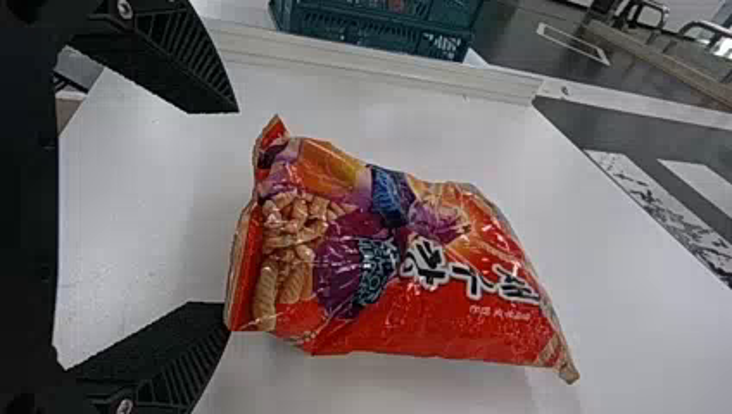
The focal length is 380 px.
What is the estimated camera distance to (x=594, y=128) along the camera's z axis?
9.650 ft

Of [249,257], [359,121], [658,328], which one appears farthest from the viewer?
[359,121]

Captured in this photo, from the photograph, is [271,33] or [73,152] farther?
[271,33]

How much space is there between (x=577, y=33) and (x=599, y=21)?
1372 millimetres

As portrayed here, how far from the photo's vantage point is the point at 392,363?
0.722ft

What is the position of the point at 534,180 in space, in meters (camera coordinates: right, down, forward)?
(0.187, -0.029, 0.432)

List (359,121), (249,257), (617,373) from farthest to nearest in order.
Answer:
(359,121) > (617,373) > (249,257)

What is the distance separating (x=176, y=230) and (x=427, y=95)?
1.308ft

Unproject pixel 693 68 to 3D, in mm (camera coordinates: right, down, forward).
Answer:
(4850, -2077, 5617)

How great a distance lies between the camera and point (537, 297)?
21.9 cm

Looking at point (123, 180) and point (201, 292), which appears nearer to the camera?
point (201, 292)

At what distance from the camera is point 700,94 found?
5.139m

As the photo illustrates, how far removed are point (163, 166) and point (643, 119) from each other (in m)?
4.232

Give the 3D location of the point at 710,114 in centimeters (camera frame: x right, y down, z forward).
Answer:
(395.5, -106.2, 434.8)

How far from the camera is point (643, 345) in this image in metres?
0.282

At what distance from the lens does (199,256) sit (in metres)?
0.241

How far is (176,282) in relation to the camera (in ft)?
0.735

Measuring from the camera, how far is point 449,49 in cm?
61.0

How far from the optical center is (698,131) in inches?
144.28

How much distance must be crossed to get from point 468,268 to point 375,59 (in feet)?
1.260

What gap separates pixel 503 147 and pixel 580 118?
305.9 centimetres

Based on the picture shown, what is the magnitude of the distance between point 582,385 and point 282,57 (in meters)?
0.464

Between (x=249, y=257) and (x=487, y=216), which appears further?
(x=487, y=216)
